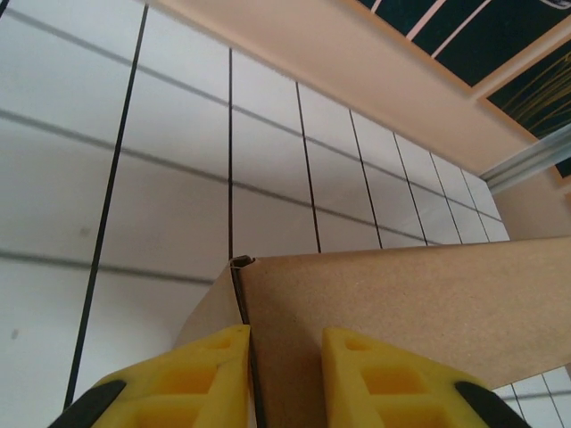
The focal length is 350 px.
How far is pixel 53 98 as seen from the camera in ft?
0.87

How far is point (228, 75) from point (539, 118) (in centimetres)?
58.8

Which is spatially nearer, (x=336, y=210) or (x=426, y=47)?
(x=336, y=210)

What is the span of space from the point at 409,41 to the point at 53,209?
47.7cm

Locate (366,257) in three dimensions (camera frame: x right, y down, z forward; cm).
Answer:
(2.8, 1.4, 12.1)

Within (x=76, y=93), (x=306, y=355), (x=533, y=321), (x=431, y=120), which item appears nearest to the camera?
(x=306, y=355)

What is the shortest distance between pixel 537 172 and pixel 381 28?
496 mm

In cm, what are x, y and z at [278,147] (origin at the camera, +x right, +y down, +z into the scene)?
(-0.6, -7.7, 39.5)

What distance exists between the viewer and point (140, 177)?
0.28 meters

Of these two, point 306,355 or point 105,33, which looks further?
point 105,33

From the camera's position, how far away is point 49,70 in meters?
0.28

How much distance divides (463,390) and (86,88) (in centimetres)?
32.7

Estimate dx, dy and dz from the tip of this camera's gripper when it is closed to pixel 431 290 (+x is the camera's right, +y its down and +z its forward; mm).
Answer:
(52, -7, 34)

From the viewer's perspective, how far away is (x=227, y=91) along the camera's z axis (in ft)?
1.27

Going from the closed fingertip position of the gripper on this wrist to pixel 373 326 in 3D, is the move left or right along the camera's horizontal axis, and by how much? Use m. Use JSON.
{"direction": "right", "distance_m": 0.026}

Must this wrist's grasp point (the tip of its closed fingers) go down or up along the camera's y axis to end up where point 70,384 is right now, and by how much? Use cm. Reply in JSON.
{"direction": "down", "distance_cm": 6.0}

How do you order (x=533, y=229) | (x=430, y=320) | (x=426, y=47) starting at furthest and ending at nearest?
(x=533, y=229)
(x=426, y=47)
(x=430, y=320)

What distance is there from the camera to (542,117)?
0.64 metres

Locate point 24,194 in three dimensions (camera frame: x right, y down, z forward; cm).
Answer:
(-16.7, -1.4, 22.5)

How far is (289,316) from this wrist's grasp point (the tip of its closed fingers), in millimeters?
8

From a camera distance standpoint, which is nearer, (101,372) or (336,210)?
(101,372)

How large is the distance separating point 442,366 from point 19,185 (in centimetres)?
26.1

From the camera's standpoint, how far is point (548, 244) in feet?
0.58

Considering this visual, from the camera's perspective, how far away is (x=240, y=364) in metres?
0.07

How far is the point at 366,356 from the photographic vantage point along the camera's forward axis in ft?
0.24

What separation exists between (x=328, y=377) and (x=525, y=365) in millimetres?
108

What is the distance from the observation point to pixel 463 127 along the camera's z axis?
0.65 meters
